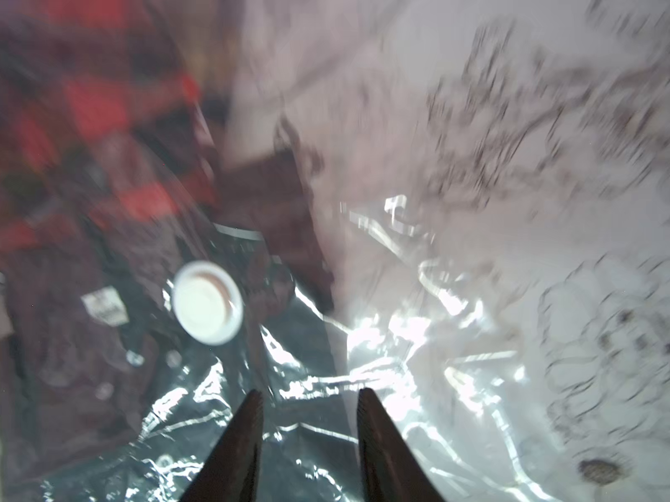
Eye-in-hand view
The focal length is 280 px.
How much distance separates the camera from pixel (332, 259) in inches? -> ~9.3 inches
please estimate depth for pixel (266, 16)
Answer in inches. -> ~10.8 inches
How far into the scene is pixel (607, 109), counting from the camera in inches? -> ~9.0 inches
